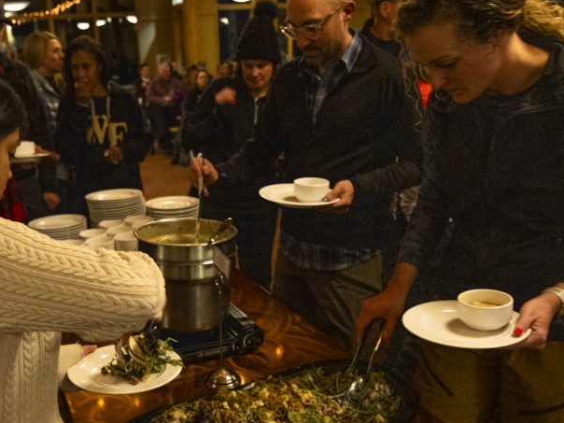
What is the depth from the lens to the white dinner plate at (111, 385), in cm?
136.8
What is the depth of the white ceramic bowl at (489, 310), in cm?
121.3
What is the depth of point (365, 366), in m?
1.295
